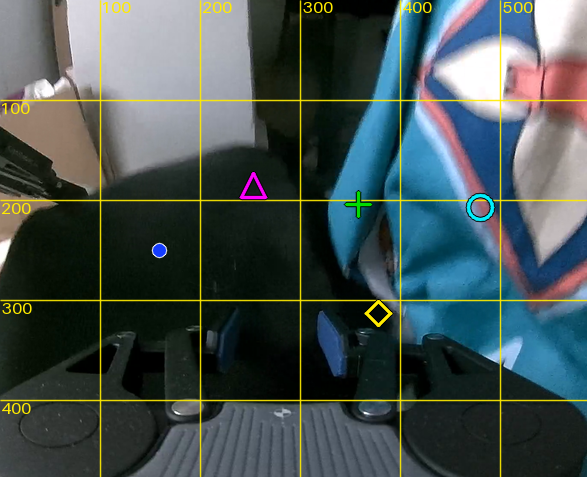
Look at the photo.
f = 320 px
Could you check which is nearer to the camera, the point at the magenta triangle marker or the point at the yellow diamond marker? point at the yellow diamond marker
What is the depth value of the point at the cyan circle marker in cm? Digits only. 13.0
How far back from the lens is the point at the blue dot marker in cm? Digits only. 21.8
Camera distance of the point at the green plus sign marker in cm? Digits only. 23.7
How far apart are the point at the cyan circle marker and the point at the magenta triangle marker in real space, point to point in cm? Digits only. 20.3
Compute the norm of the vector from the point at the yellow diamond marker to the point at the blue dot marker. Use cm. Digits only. 17.6
